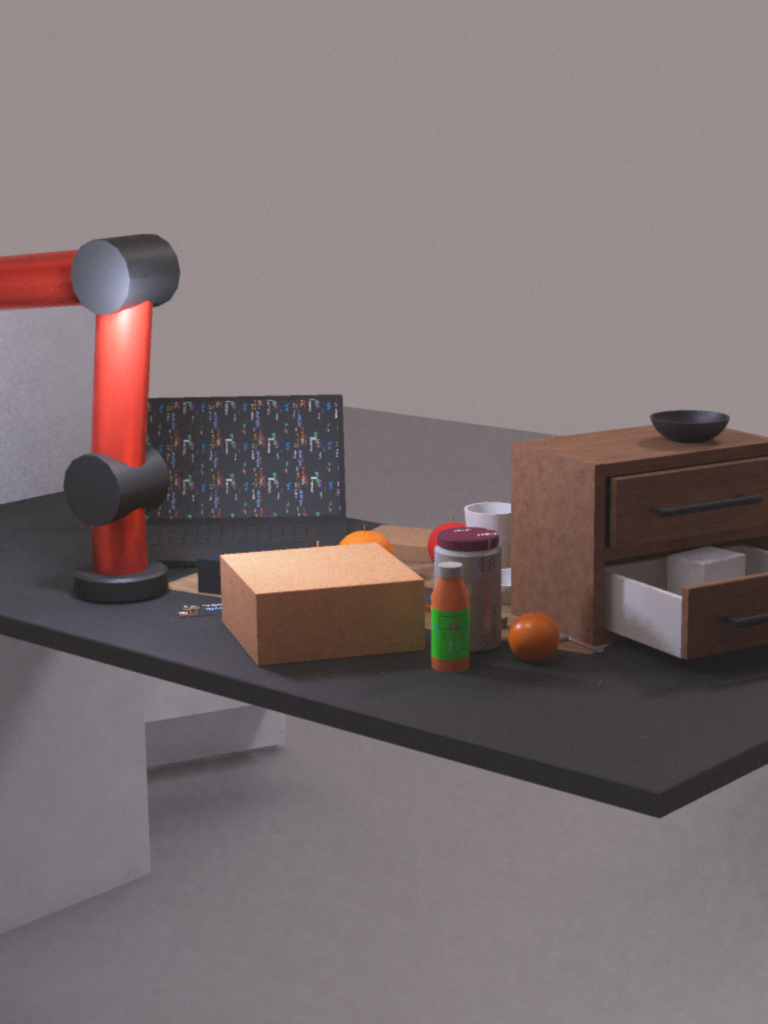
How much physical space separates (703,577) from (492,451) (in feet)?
17.904

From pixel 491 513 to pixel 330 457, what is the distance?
42.7 centimetres

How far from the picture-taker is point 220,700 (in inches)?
166.45

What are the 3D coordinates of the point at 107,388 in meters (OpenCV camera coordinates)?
(-0.376, -0.168, 2.690)

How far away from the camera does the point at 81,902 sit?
3650 mm

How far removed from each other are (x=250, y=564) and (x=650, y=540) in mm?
515

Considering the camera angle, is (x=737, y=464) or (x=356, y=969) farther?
(x=356, y=969)

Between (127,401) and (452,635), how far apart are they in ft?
1.981

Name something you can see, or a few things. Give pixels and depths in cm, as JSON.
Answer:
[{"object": "bowl", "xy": [689, 425], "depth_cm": 255.8}, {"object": "jar", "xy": [476, 580], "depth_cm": 245.5}]

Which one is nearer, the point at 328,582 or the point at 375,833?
the point at 328,582

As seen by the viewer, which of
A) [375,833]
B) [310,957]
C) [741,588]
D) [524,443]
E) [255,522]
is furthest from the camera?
[375,833]

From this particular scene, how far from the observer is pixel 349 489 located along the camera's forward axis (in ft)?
23.780

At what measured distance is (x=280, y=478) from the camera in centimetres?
319.0

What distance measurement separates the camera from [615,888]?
368.4 cm

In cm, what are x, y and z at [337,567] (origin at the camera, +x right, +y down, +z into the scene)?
(-6.0, 7.1, 254.4)

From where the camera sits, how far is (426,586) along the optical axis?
280.9cm

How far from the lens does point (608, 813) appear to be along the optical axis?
4.057 m

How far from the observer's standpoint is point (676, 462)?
2.521 meters
